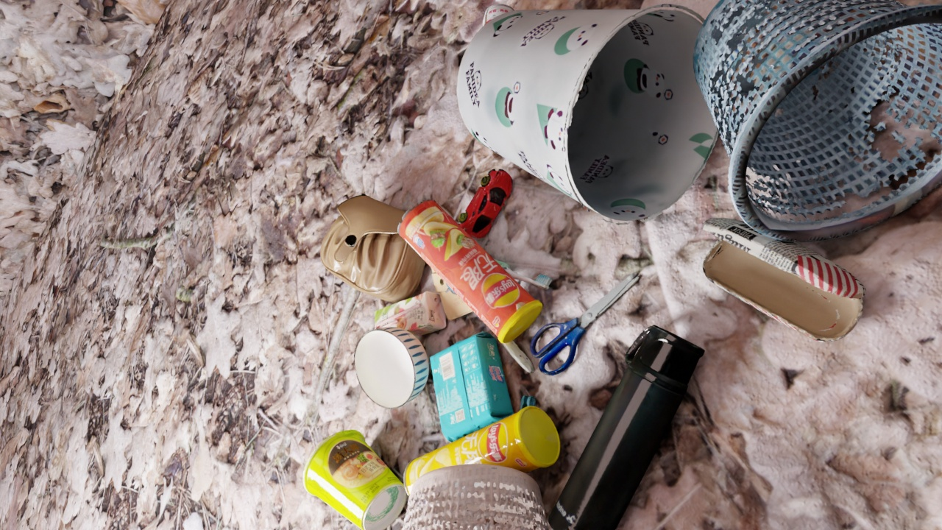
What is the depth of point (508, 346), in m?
0.90
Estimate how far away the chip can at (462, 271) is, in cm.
89.3
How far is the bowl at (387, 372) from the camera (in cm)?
98.2
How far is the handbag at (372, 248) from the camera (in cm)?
108.3
